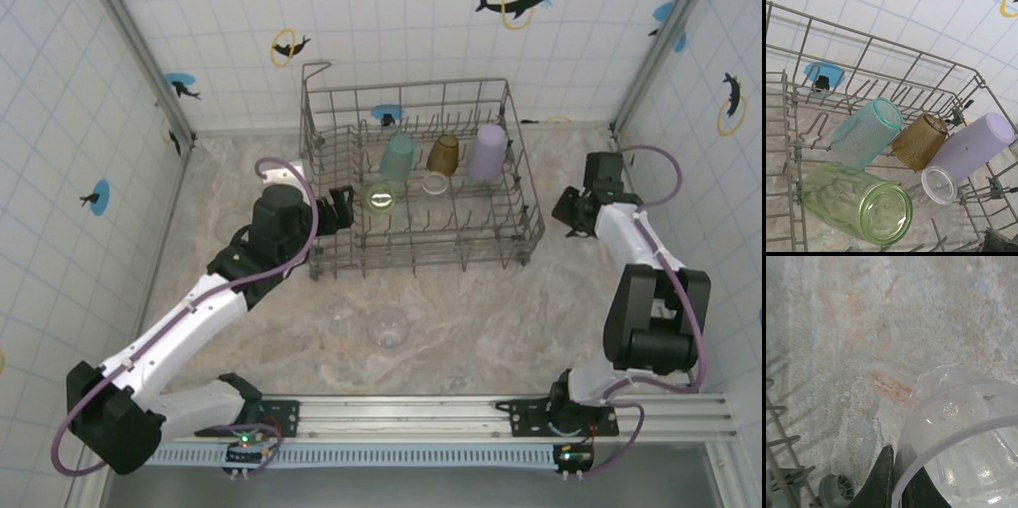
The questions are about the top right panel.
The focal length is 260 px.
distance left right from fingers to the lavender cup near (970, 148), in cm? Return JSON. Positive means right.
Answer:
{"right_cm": 19}
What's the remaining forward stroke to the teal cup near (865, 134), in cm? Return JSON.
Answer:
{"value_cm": 27}
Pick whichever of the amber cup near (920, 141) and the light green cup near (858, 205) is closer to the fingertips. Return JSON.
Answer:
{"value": "light green cup"}
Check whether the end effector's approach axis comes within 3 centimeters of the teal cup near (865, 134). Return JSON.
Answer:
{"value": false}
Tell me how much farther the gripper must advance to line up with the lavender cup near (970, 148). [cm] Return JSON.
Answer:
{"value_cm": 32}
